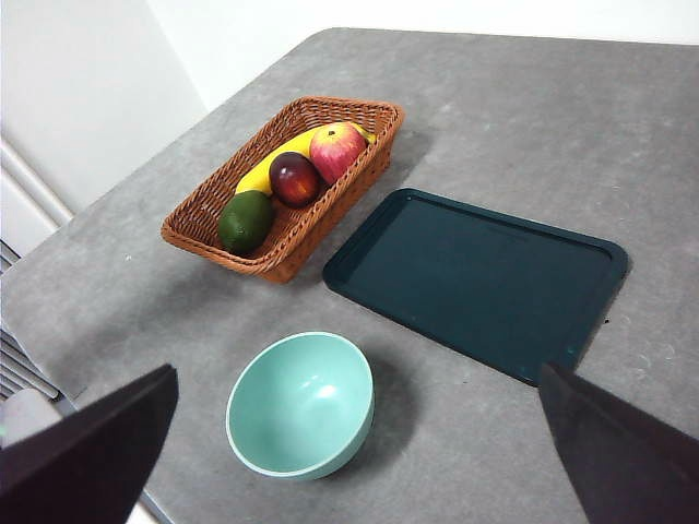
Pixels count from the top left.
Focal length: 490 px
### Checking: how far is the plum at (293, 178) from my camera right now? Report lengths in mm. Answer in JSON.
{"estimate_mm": 580}

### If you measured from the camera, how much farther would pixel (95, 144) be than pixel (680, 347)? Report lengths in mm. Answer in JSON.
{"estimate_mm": 1003}

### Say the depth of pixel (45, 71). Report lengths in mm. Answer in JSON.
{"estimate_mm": 1240}

